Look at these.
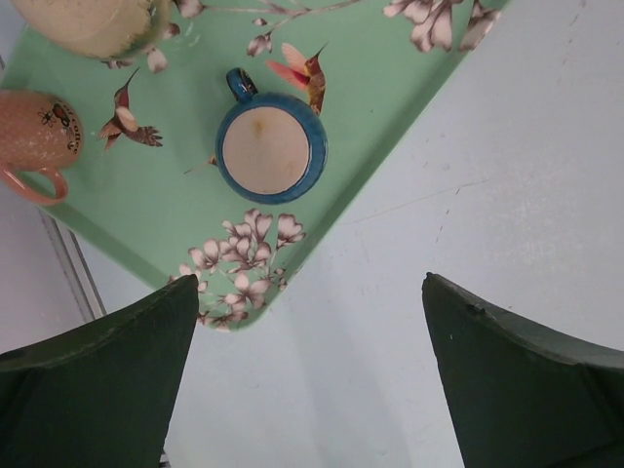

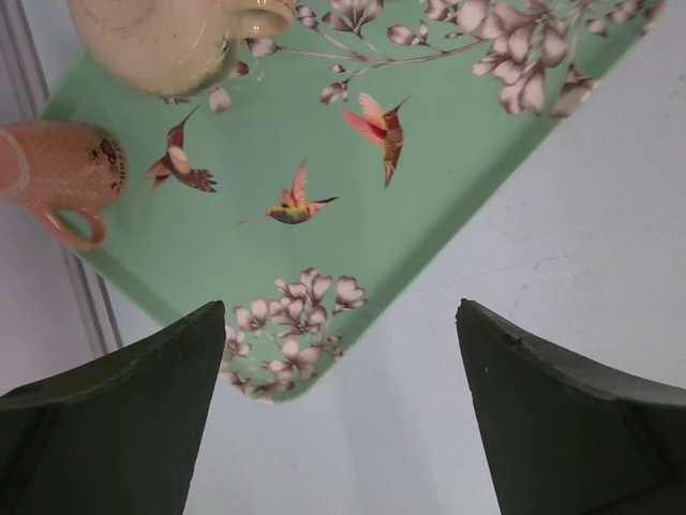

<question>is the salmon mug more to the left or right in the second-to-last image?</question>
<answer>Left</answer>
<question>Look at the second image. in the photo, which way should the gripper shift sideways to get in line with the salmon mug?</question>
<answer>Left</answer>
